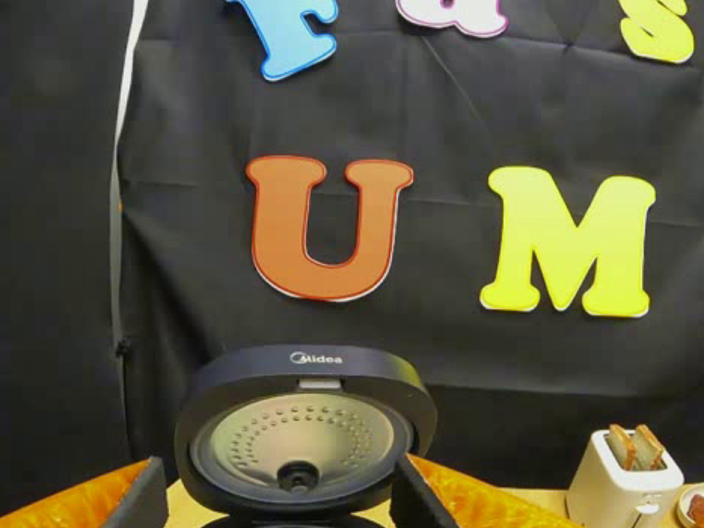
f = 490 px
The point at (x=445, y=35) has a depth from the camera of 85.7 cm.
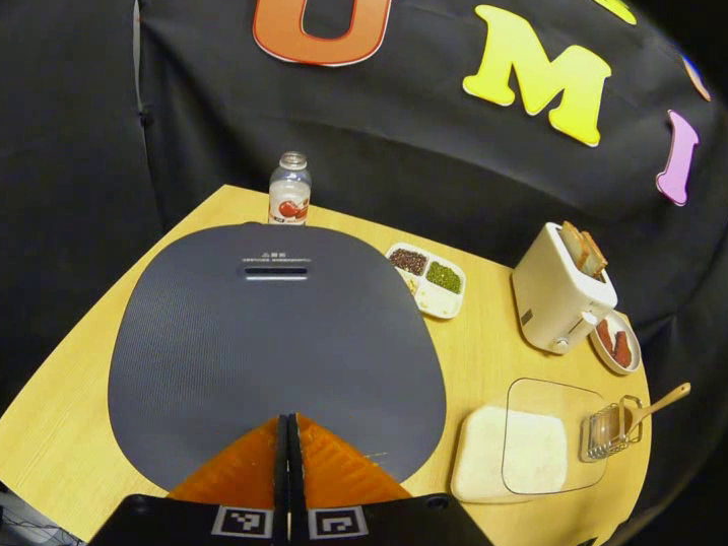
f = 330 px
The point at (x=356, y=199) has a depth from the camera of 72.1 cm.
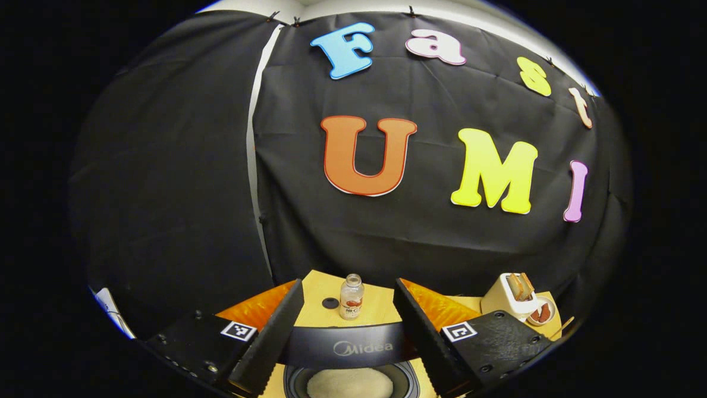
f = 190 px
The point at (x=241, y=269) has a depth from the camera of 72.2 cm.
